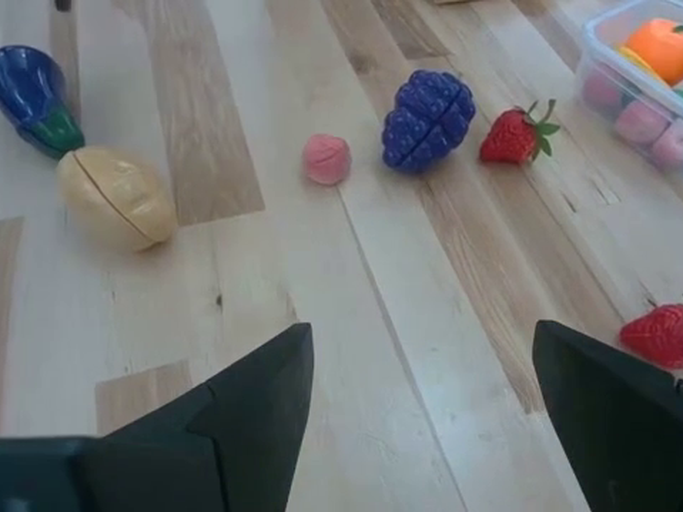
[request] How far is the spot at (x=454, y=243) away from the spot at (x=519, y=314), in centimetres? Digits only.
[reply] 5.3
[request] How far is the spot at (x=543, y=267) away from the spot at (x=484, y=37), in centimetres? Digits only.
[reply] 22.2
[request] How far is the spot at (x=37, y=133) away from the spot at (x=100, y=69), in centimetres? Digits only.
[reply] 8.2
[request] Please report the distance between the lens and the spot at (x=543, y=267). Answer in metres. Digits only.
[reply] 0.254
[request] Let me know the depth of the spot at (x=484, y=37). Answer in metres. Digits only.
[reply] 0.373
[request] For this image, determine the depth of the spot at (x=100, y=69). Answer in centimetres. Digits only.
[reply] 31.7
